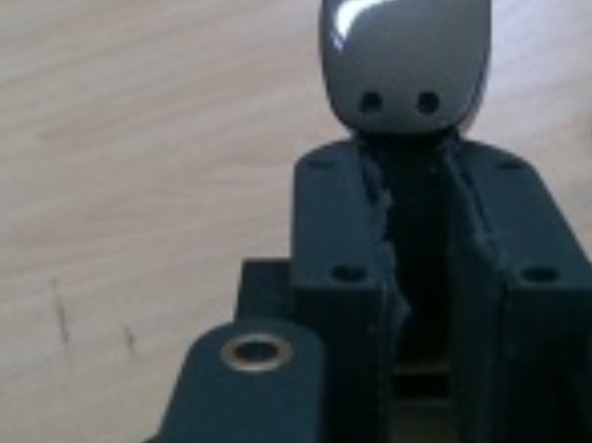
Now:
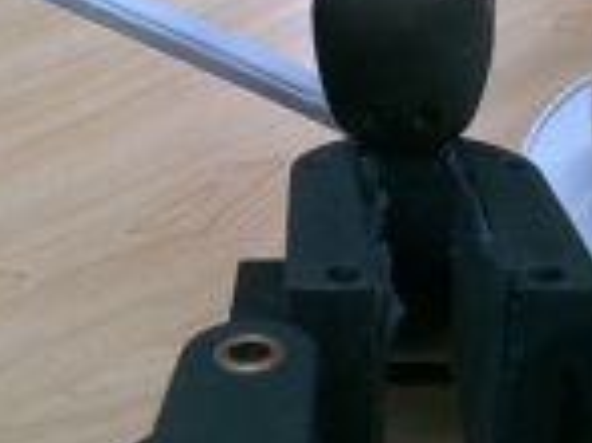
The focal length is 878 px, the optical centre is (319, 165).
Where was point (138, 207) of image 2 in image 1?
hidden
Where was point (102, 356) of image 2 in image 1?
hidden
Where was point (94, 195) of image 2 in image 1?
out of view
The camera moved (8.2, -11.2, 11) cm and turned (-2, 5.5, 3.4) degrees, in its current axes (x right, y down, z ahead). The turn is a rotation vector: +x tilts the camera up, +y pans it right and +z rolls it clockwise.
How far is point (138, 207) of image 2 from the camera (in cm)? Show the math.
Same point in image 1: hidden, so can't triangulate
Depth by eye ≈ 31.2 cm
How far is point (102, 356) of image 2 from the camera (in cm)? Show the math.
Same point in image 1: hidden, so can't triangulate
Depth by eye ≈ 27.2 cm
